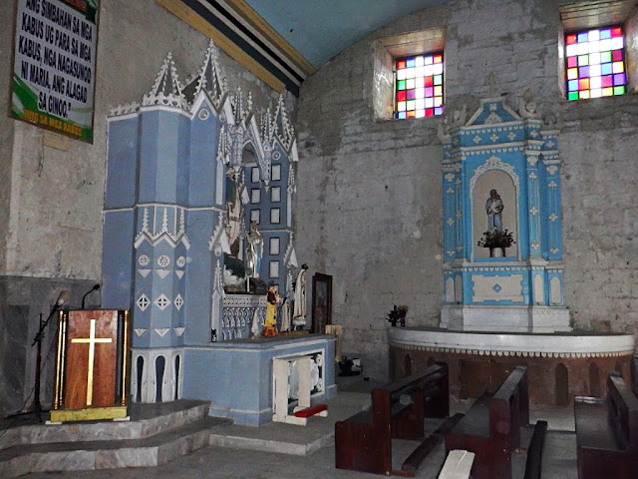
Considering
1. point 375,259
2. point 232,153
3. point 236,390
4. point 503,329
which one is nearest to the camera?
point 236,390

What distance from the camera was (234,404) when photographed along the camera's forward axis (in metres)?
6.11

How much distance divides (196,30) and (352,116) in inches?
156

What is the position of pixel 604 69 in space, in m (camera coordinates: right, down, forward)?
(5.27, -3.14, 10.36)

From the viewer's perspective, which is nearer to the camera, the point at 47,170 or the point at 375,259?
the point at 47,170

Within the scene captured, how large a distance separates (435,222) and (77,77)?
22.5ft

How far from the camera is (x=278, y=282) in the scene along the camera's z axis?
347 inches

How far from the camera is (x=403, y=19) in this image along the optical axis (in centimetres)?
1151

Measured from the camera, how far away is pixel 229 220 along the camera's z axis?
25.7ft

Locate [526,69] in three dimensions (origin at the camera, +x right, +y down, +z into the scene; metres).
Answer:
(3.88, -3.17, 10.48)

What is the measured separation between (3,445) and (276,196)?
5184 millimetres

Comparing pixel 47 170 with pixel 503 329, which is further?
pixel 503 329

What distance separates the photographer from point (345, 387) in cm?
902

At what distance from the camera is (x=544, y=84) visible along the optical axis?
406 inches

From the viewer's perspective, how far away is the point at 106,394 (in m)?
5.17

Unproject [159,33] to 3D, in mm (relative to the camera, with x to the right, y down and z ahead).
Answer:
(-2294, -2970, 8102)

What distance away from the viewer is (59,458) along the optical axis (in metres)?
4.70

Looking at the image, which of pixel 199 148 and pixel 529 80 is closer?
pixel 199 148

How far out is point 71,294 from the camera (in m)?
6.36

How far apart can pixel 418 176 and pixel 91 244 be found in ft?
21.6

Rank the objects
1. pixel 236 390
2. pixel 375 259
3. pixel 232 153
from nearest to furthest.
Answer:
pixel 236 390 → pixel 232 153 → pixel 375 259

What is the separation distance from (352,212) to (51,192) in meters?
6.47

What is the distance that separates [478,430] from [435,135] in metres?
7.52
